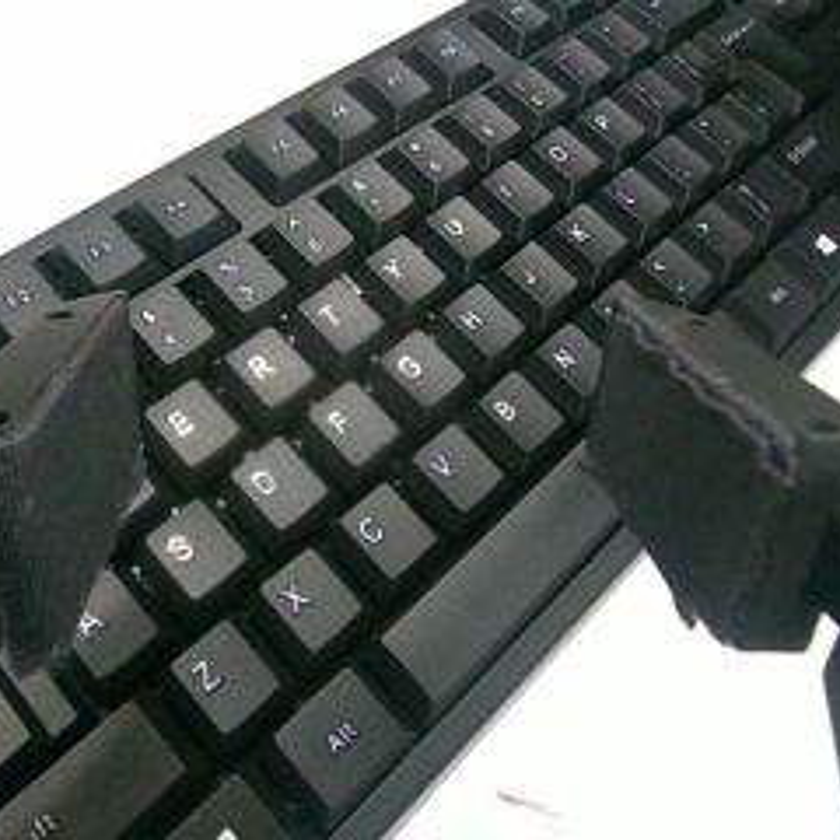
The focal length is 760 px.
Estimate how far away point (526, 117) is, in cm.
18.8
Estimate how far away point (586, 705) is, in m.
0.15
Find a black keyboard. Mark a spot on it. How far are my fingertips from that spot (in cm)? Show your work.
Where the fingertips would meet: at (348, 387), depth: about 10.8 cm
Black keyboard: at (575, 155), depth: about 18.2 cm
Ahead = object depth - fingertip depth = 18.2 - 10.8 = 7.4 cm
Right of the fingertips: about 5.8 cm
Down from the fingertips: about -5.9 cm
Straight-line distance = sqrt(ahead^2 + right^2 + down^2) = sqrt(7.4^2 + 5.8^2 + (-5.9)^2) = 11.1 cm
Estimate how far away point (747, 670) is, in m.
0.15
